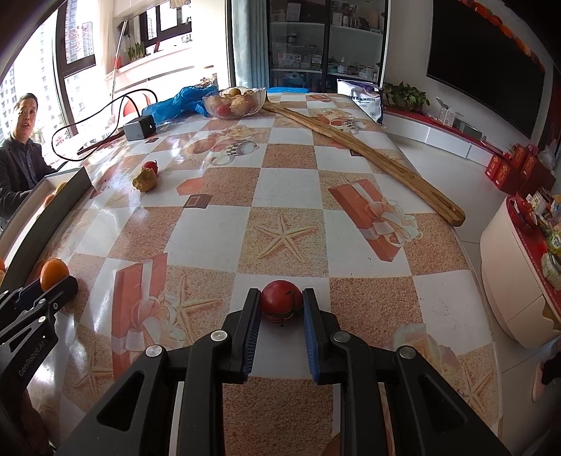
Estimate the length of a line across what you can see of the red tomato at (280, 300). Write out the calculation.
True size ≈ 2.2 cm
Edges: (272, 281), (289, 319)
Size in pixels = √((289 − 272)² + (319 − 281)²) = 42 px
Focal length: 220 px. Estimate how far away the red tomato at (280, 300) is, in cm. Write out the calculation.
Distance = focal length × true size / size in pixels = 220 × 2.2 / 42 = 11.5 cm
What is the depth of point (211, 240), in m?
0.157
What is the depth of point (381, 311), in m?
0.119
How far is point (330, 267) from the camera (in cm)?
14.2
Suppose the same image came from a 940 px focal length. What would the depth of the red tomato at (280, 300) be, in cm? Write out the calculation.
Distance = focal length × true size / size in pixels = 940 × 2.2 / 42 = 49.2 cm
